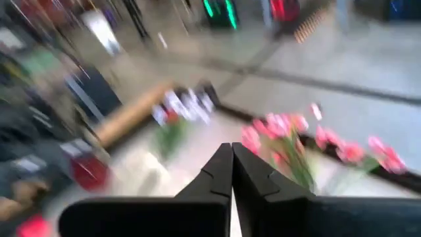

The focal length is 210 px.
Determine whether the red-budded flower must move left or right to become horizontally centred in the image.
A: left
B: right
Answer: A: left
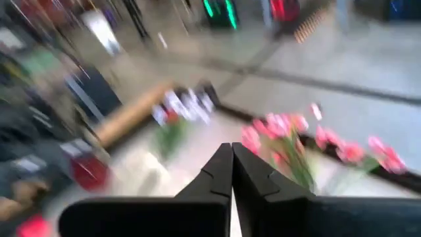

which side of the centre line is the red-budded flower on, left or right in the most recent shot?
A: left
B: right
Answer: B: right
